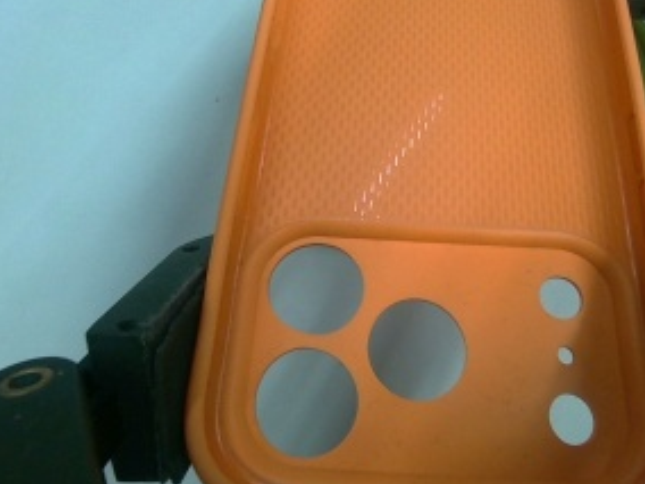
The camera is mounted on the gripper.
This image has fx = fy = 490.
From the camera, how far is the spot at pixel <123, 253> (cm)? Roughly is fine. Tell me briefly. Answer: I'd estimate 17 cm.
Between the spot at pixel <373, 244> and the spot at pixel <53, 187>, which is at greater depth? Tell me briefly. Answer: Farther: the spot at pixel <53, 187>
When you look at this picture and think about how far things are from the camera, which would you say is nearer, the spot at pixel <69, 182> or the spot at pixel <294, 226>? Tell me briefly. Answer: The spot at pixel <294, 226> is closer to the camera.
